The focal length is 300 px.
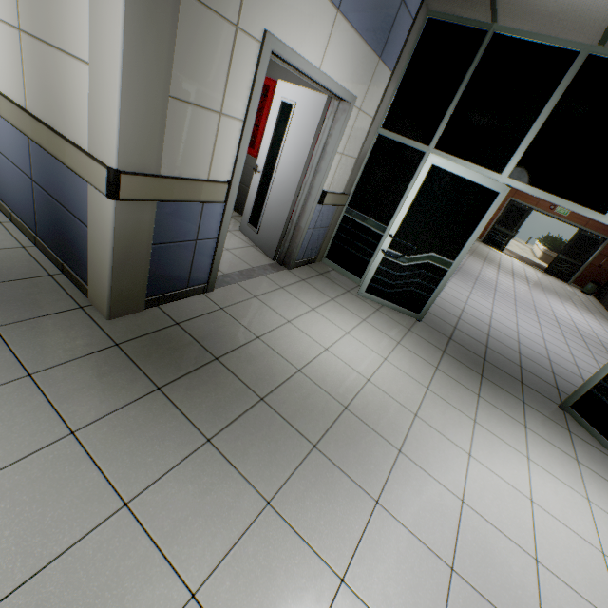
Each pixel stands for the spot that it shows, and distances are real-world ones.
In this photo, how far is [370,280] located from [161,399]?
314 cm

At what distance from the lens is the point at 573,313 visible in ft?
28.8

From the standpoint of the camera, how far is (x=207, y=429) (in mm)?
1905

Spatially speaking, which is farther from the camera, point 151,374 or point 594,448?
point 594,448

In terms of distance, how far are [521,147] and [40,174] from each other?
4.62 meters

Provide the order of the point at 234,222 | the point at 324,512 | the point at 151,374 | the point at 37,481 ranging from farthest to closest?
the point at 234,222 → the point at 151,374 → the point at 324,512 → the point at 37,481

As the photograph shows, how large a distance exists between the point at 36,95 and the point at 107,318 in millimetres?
1631

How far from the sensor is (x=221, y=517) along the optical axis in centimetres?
154

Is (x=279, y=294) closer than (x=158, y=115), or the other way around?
(x=158, y=115)

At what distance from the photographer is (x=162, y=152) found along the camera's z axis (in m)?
1.98

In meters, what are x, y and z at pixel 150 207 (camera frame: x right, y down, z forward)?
(-1.07, -0.67, 2.12)

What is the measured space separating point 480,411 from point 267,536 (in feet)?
8.28

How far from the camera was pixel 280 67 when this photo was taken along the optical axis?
14.6 feet

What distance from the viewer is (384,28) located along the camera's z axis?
122 inches

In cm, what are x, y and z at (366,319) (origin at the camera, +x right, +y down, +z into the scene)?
(80, 20, 389)

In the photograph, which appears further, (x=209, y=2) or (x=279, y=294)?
(x=279, y=294)

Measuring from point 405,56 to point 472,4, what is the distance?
77 centimetres

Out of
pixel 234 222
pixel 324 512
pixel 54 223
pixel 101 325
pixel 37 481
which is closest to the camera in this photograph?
pixel 37 481

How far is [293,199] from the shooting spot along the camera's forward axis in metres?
3.91

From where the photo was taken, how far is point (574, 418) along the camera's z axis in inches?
143

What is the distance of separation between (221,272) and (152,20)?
2.31 m

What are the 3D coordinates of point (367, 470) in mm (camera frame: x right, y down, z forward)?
(429, 1133, 2066)

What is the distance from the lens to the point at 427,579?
5.38 ft
